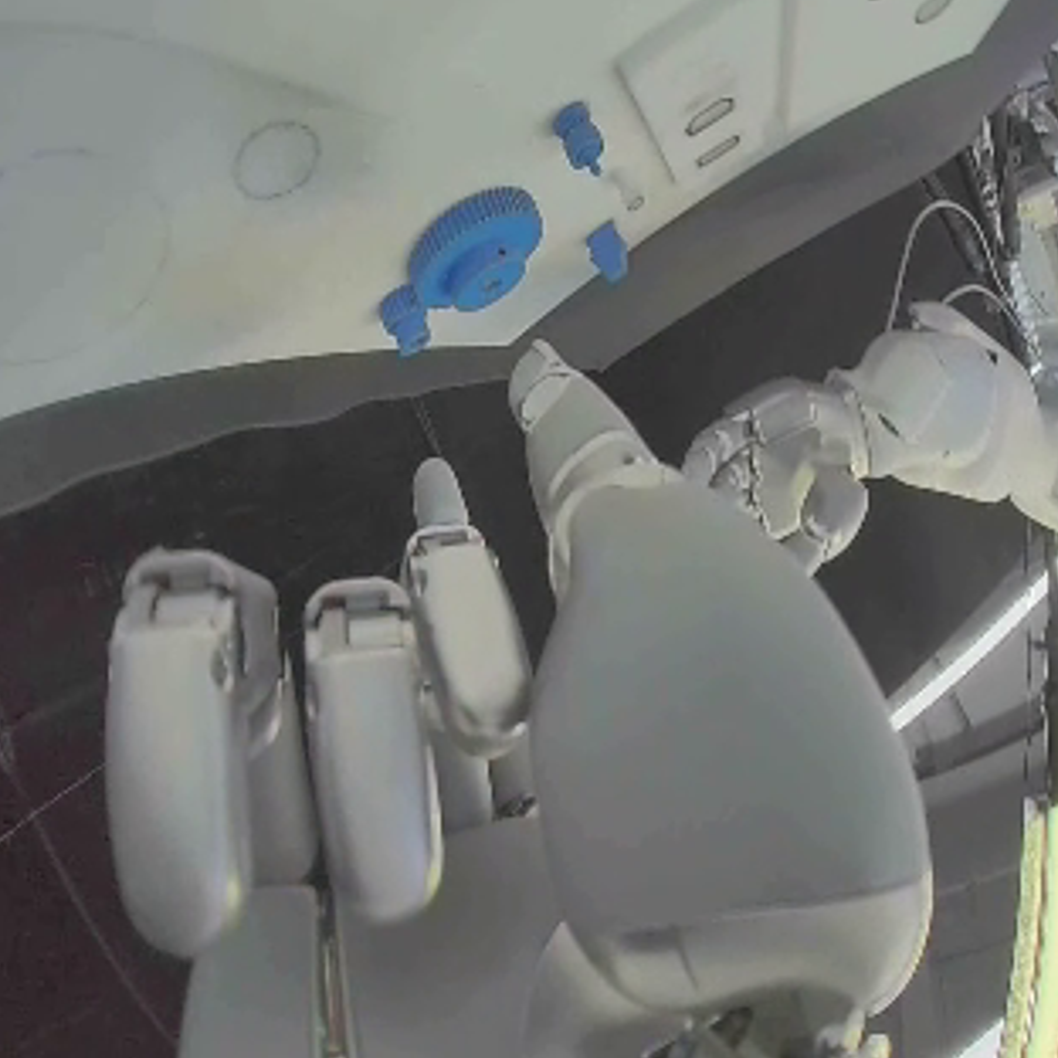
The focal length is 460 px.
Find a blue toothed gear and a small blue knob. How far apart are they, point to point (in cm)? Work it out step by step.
Blue toothed gear: pixel (476, 252), depth ≈ 16.9 cm
Small blue knob: pixel (584, 144), depth ≈ 13.8 cm
Difference across the image ≈ 4.7 cm
Depth difference = 16.9 − 13.8 = 3.1 cm
Distance = √(difference across the image² + depth difference²) = √(4.7² + 3.1²) = 5.6 cm
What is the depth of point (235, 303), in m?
0.127
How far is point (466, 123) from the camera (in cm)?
12.0
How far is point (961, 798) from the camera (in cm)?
206.1
